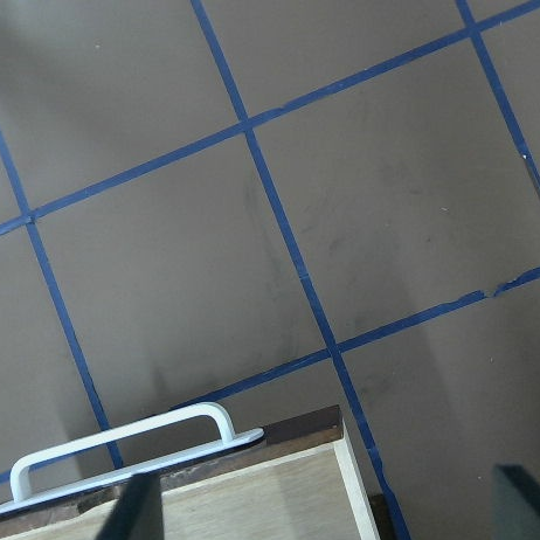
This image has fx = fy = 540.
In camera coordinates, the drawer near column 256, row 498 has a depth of 0.414 m.
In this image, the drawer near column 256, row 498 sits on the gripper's left.
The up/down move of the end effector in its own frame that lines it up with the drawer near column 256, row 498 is 0.131 m down.
